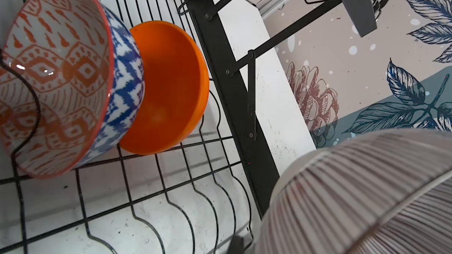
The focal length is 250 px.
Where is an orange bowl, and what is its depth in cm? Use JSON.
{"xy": [176, 78], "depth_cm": 22.9}
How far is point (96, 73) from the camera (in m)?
0.20
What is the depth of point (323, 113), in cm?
75.5
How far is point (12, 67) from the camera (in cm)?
18.0
